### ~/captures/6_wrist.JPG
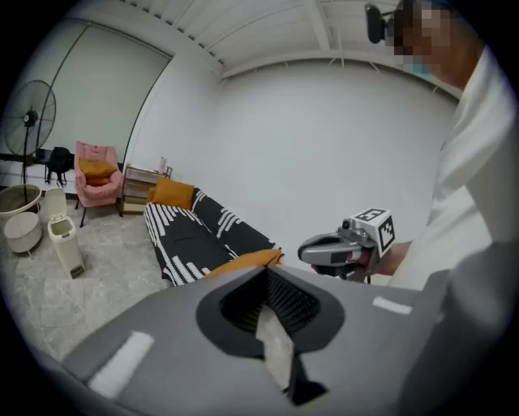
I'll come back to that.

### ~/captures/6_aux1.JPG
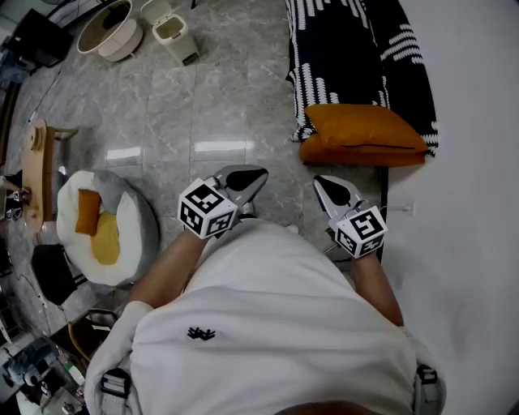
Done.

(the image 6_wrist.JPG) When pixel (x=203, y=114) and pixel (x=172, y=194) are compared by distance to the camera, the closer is pixel (x=172, y=194).
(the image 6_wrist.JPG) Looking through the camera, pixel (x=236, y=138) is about 1.43 m away.
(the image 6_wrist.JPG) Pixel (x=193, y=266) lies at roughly 0.76 m from the camera.
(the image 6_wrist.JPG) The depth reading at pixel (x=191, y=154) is 1.92 m.
